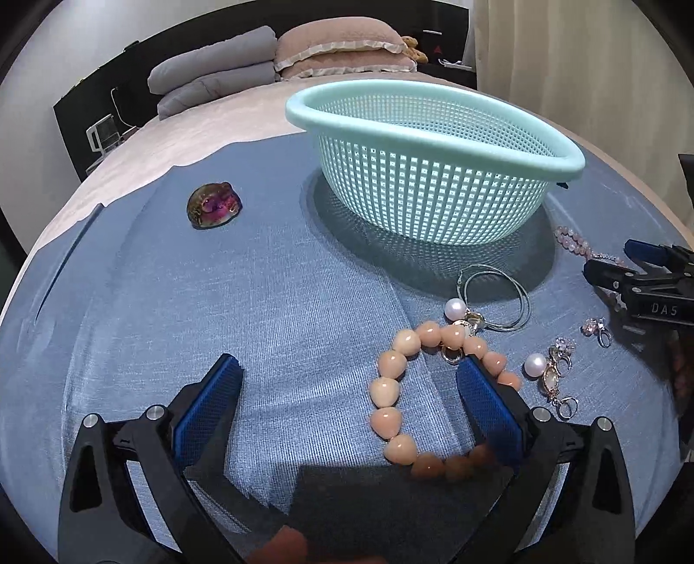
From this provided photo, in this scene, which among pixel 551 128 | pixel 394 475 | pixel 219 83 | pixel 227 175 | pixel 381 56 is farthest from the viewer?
pixel 381 56

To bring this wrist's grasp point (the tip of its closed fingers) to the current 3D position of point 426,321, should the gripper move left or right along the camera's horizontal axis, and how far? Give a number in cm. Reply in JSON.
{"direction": "right", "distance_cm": 4.0}

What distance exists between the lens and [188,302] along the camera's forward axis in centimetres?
13.9

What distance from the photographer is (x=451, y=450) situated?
85mm

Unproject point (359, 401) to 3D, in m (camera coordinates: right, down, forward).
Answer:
(0.005, 0.049, 0.103)

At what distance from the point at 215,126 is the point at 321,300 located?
20.09 inches

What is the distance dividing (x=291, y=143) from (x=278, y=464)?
11.82 inches

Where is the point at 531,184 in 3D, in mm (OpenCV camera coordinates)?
(89, -47, 100)

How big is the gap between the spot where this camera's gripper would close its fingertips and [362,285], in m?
0.037

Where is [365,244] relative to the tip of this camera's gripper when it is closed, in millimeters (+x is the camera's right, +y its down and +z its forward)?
(12, -58, 35)

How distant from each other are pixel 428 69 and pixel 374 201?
1.638 m

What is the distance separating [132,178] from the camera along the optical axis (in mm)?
321

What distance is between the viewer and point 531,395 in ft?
0.313

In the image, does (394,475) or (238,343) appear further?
(238,343)

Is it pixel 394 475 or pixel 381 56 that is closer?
pixel 394 475

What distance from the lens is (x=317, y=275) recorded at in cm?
15.0

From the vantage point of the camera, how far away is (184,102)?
827 millimetres

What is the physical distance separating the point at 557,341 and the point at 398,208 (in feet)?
0.380

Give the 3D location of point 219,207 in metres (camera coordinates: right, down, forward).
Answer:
(-0.098, -0.057, 0.184)

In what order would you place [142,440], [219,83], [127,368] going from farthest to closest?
[219,83]
[127,368]
[142,440]

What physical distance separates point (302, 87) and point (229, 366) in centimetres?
88.5

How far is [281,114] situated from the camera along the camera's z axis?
0.414 meters

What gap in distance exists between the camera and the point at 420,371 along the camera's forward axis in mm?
111

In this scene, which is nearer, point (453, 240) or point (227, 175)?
point (453, 240)

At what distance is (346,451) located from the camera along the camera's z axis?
88mm

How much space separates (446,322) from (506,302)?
4.2 cm

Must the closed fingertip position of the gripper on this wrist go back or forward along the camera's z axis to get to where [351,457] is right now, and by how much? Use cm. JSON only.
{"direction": "back", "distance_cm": 4.4}
